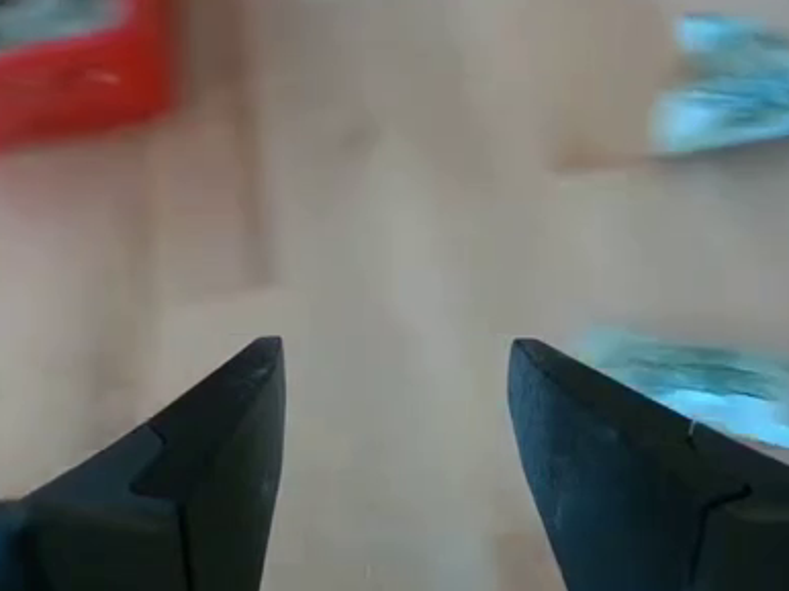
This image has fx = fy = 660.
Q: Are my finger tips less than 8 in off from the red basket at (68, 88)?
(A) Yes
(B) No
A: (A) Yes
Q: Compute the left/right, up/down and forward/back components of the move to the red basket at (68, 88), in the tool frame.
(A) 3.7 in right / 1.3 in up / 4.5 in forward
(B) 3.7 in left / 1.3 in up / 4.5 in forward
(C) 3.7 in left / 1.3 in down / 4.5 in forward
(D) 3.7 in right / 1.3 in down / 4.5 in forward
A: (B) 3.7 in left / 1.3 in up / 4.5 in forward
